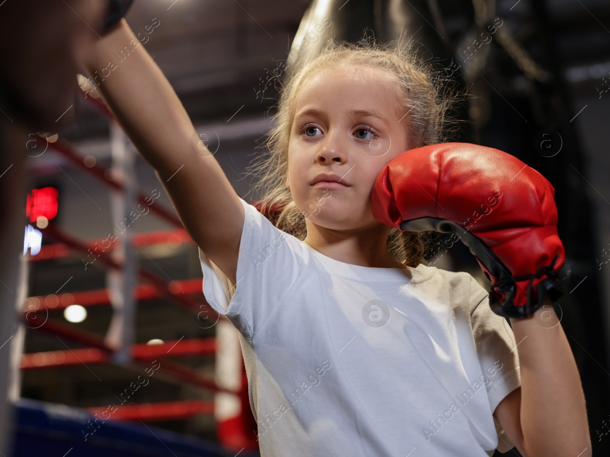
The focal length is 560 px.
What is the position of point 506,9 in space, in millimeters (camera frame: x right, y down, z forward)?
(1030, -1123, 2912)

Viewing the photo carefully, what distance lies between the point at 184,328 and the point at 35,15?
6.89 meters

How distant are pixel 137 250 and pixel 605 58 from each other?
149 inches

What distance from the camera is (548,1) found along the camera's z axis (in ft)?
11.7

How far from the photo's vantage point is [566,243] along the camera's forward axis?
2.25 metres

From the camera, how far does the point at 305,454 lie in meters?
0.71

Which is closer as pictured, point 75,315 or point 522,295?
point 522,295

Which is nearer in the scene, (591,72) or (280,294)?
(280,294)

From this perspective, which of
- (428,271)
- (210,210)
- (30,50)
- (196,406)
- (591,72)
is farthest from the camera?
(591,72)

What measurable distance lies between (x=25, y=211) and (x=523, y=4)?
9.30ft

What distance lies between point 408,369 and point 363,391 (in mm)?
70

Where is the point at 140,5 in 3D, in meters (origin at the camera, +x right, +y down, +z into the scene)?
(-1.00, -1.35, 3.40)

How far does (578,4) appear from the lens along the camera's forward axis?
3.47m

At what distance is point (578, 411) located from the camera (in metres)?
0.73

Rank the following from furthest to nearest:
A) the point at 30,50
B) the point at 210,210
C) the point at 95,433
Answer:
1. the point at 95,433
2. the point at 210,210
3. the point at 30,50

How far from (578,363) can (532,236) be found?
157 centimetres

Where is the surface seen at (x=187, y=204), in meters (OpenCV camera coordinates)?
(-0.14, -0.03, 0.64)

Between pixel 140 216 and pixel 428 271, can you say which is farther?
pixel 140 216

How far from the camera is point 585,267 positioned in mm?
2723

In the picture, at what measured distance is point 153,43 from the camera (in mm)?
4156

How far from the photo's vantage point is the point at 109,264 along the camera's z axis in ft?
6.48

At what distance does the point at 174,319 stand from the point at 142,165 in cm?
268

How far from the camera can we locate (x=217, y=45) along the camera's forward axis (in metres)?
4.27
